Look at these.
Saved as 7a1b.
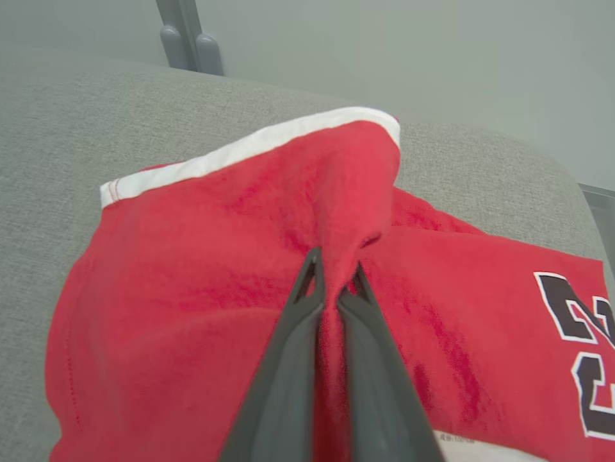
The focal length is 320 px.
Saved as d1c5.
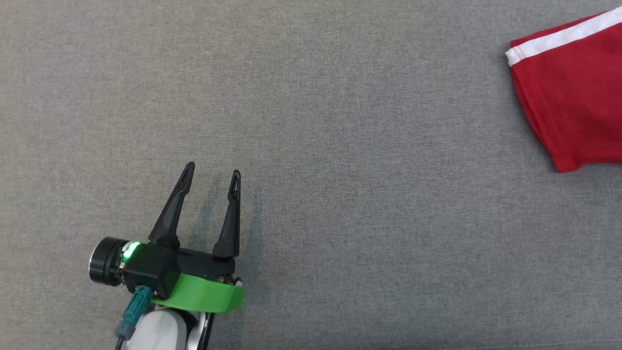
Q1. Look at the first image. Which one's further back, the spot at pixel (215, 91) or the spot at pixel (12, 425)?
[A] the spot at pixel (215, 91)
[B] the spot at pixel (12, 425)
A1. [A]

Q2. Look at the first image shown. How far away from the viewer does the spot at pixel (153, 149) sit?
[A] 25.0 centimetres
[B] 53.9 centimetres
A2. [A]

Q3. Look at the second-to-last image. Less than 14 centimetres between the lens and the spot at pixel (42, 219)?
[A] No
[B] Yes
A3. [A]

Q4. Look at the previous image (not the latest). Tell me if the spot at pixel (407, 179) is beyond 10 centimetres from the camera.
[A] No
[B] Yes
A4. [B]

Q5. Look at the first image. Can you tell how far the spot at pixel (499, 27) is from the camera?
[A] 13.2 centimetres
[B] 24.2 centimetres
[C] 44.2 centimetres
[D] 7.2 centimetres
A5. [C]

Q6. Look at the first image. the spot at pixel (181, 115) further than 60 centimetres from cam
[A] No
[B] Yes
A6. [A]

